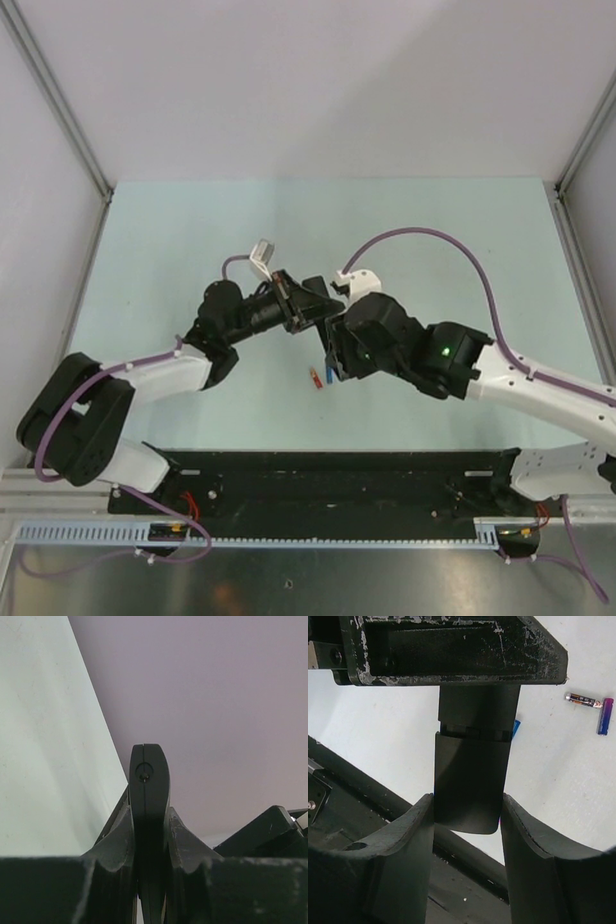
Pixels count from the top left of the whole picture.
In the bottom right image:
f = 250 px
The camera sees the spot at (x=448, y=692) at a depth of 5 in.
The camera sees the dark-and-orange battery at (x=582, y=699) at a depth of 11 in.
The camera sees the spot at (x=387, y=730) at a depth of 14 in.
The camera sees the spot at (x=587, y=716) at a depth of 12 in.
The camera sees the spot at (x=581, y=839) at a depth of 12 in.
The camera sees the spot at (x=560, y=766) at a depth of 12 in.
